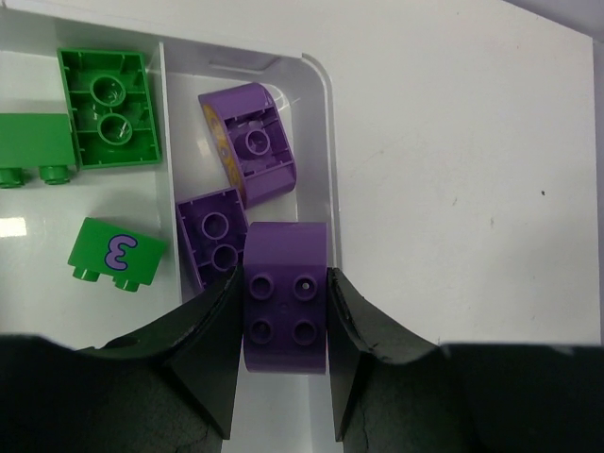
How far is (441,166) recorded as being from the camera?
295 mm

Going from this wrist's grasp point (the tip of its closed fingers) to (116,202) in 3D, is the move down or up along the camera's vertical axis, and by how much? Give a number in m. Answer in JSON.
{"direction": "up", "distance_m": 0.030}

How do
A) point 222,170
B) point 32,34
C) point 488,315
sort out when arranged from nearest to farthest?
point 32,34, point 222,170, point 488,315

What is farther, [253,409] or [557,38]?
[557,38]

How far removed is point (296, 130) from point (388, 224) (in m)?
0.098

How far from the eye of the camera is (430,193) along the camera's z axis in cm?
28.9

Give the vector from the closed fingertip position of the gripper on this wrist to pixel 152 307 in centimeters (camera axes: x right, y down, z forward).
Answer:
(-6.7, 2.1, 3.3)

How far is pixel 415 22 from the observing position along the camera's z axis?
28.2 cm

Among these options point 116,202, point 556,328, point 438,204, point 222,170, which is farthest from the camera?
point 556,328

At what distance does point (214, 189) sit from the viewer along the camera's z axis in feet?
0.648

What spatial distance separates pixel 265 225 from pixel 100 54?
9.7cm

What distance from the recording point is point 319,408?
0.221 metres

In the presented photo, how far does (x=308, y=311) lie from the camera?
0.135 meters

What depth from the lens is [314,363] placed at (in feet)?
0.447

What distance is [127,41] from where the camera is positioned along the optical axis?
0.150 m

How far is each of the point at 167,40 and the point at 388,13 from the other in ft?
0.600

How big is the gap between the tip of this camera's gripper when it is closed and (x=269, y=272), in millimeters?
15

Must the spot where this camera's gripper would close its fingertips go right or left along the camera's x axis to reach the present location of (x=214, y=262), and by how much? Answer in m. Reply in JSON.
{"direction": "left", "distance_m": 0.035}

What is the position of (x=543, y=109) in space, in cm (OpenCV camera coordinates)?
(24.8, -12.2, 37.4)

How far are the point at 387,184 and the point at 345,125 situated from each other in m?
0.052

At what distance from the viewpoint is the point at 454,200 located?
30.3 centimetres

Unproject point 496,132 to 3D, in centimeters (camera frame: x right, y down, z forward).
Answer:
(17.8, -8.8, 33.3)

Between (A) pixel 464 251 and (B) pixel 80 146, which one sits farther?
(A) pixel 464 251

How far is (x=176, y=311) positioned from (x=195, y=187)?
0.109m

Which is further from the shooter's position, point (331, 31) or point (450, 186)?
point (450, 186)

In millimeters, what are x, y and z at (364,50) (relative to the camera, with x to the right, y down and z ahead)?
(45, -124, 256)

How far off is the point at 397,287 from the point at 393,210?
5.6cm
